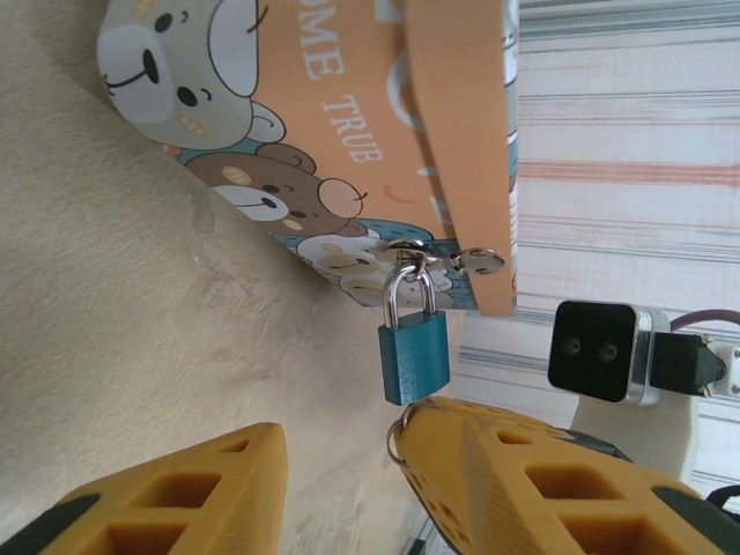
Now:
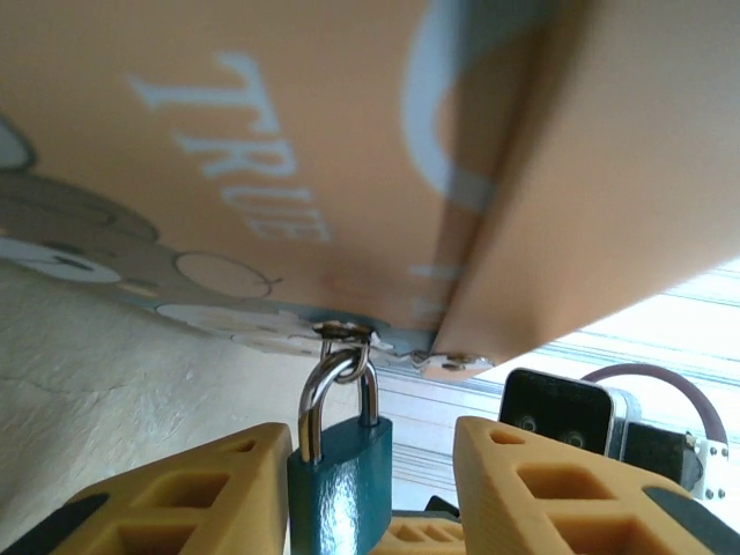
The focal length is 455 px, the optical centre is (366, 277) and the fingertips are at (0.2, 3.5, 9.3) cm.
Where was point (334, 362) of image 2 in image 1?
[403, 267]
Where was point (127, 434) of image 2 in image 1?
[282, 335]
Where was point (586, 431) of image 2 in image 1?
[618, 342]
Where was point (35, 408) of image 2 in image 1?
[239, 302]
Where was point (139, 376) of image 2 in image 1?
[286, 297]
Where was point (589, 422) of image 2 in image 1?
[619, 334]
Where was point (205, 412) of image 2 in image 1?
[325, 339]
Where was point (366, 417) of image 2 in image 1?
[427, 308]
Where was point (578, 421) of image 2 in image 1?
[612, 335]
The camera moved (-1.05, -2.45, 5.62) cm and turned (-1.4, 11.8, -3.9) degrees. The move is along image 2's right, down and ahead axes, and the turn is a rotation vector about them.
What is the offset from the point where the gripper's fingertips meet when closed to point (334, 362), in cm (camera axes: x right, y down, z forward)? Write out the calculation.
Match in image 1: (403, 267)
Lens distortion: small
Without the rotation = (403, 267) rotated by (1.4, -11.8, 3.9) degrees = (310, 255)
Parallax in y = 255 − 362 = -107 px
Pixels from centre = 255 − 277 = -22 px
Depth = (focal length × move down − pixels from centre × move ahead) / parallax = (455 × (-2.45) − (-22) × 5.62) / (-107) = (-1114.75 − (-123.64)) / (-107) = -991.11 / (-107) = 9.3 cm
Right of the camera = (x − centre x) × depth / focal length = (334 − 366) × 9.3 / 455 = -0.7 cm
Down from the camera = (y − centre y) × depth / focal length = (362 − 277) × 9.3 / 455 = 1.7 cm
From the fingertips = (right, down, depth) − fingertips = (-0.7, 1.7, 9.3) − (0.2, 3.5, 9.3) = (-0.9, -1.8, 0.0) cm
Would closing now pinch that exact spot? maybe
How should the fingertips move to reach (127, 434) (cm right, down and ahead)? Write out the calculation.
Match in image 1: (282, 335)
Lens distortion: small
Without the rotation = (282, 335) rotated by (1.4, -11.8, 3.9) degrees = (176, 317)
Parallax in y = 317 − 434 = -117 px
Pixels from centre = 317 − 277 = 40 px
Depth = (focal length × move down − pixels from centre × move ahead) / parallax = (455 × (-2.45) − 40 × 5.62) / (-117) = (-1114.75 − 224.8) / (-117) = -1339.55 / (-117) = 11.4 cm
Right of the camera = (x − centre x) × depth / focal length = (127 − 366) × 11.4 / 455 = -6.0 cm
Down from the camera = (y − centre y) × depth / focal length = (434 − 277) × 11.4 / 455 = 3.9 cm
From the fingertips = (right, down, depth) − fingertips = (-6.0, 3.9, 11.4) − (0.2, 3.5, 9.3) = (-6.2, 0.4, 2.1) cm
Would closing now pinch that exact spot? no
